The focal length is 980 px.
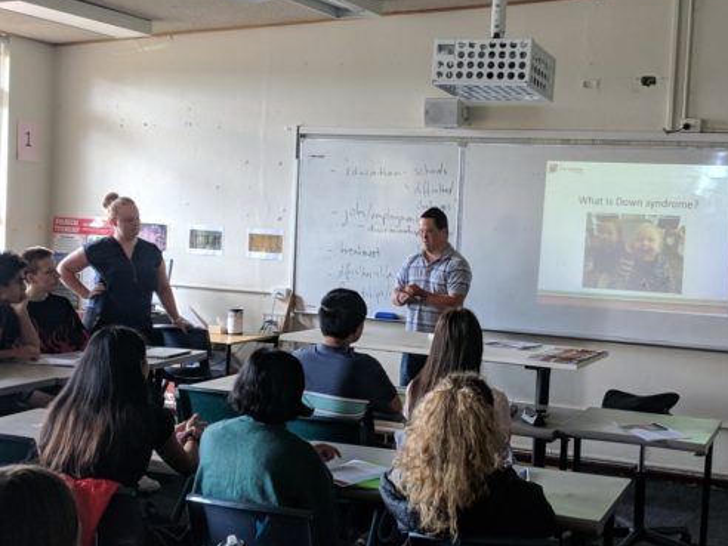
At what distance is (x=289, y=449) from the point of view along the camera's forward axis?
9.02 ft

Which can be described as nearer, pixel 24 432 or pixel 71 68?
pixel 24 432

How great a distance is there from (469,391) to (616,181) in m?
3.71

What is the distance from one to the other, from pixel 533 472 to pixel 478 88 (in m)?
1.73

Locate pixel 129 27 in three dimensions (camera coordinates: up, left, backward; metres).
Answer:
(1.70, 1.61, -6.93)

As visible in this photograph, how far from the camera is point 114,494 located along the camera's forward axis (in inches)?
110

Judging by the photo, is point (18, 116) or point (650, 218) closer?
point (650, 218)

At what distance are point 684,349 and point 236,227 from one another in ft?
11.1

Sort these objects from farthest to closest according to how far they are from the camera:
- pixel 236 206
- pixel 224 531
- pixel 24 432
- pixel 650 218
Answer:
1. pixel 236 206
2. pixel 650 218
3. pixel 24 432
4. pixel 224 531

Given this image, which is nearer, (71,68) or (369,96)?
(369,96)

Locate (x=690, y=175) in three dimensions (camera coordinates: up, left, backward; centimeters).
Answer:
(59, -197, -574)

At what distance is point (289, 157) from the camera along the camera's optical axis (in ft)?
23.4

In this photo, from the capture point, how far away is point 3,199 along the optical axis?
7.92 m

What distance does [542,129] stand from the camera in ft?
20.2

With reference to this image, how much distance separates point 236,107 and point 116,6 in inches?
42.1

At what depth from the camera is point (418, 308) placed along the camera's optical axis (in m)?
5.84

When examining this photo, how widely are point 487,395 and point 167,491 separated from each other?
10.8 ft

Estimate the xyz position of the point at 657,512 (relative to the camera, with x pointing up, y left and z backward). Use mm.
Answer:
(-1309, -1605, -5223)

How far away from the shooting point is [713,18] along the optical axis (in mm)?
5678

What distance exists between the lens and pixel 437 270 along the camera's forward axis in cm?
562

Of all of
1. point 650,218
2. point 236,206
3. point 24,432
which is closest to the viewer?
point 24,432

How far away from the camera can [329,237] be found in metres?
6.96

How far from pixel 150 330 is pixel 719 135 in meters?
3.64
